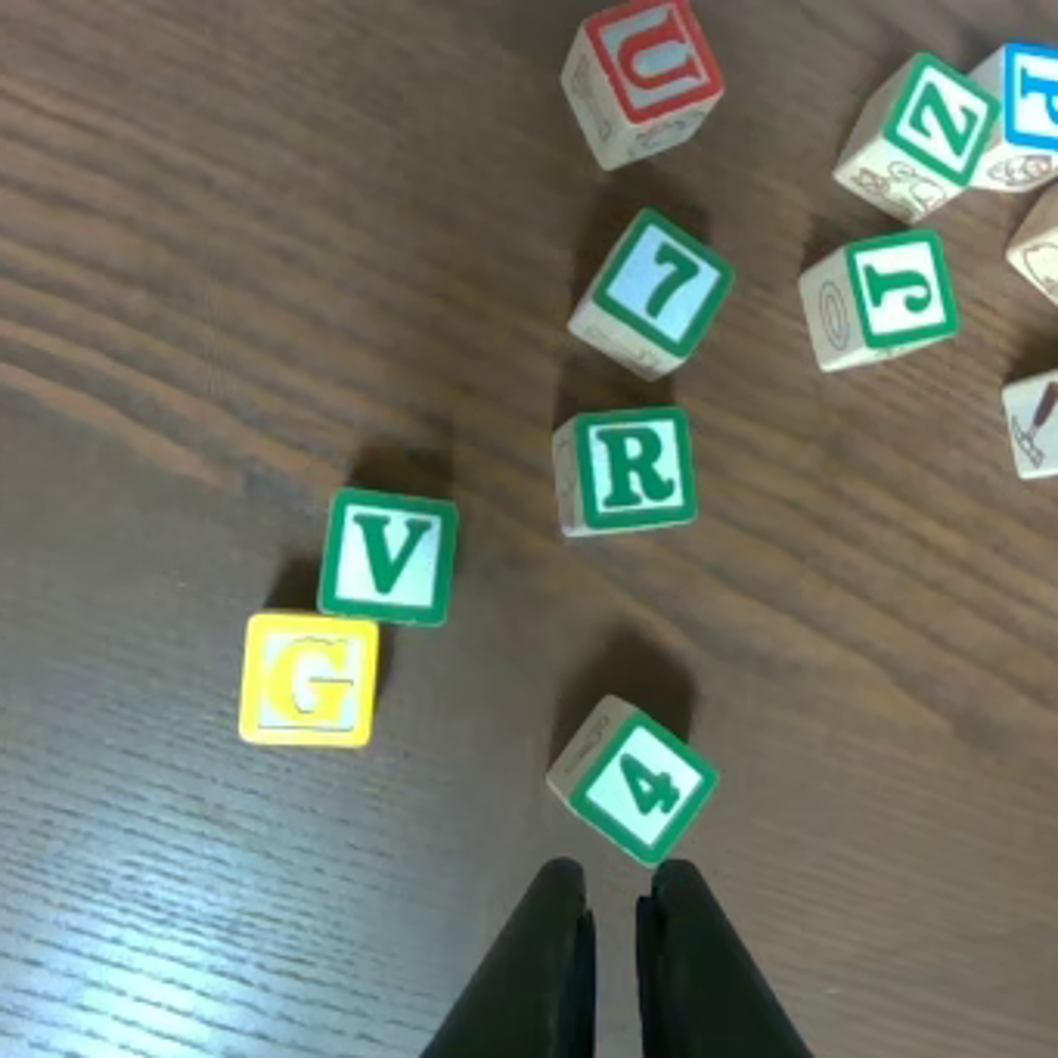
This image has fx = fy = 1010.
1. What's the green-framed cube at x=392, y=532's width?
Around 3 cm
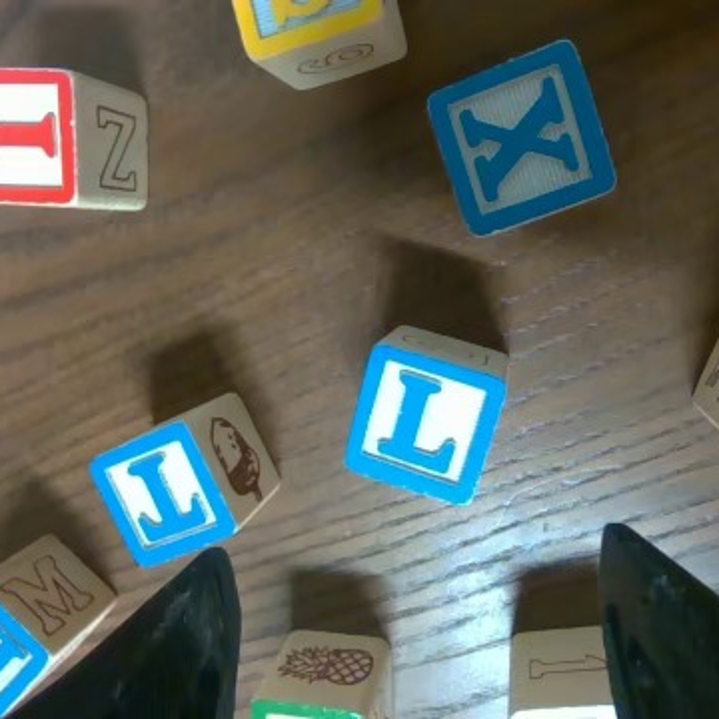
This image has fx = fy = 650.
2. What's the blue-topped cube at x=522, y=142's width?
Around 3 cm
